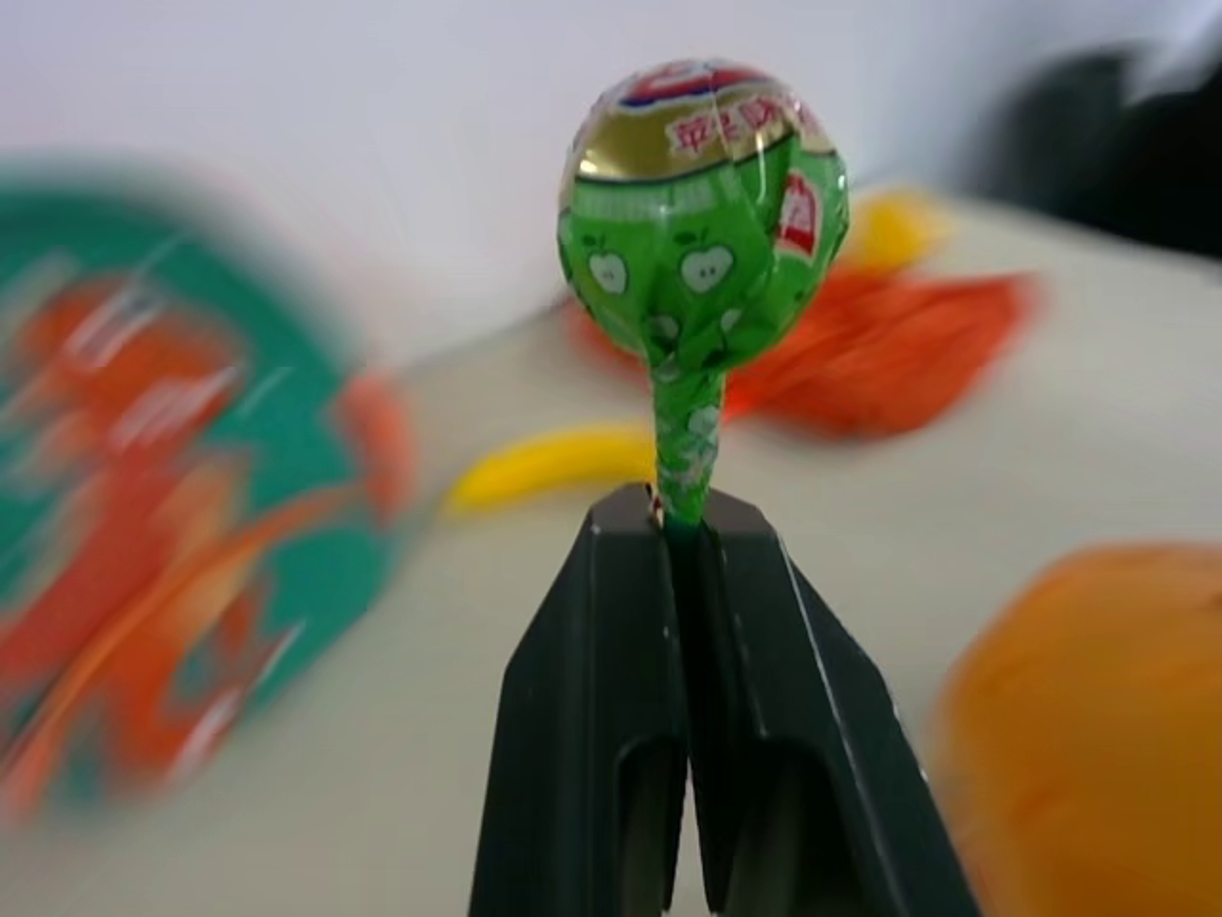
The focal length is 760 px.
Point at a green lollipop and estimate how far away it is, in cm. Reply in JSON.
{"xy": [701, 230], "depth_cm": 7.7}
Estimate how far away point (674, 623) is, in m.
0.068
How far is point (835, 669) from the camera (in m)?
0.064
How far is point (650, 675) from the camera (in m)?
0.062
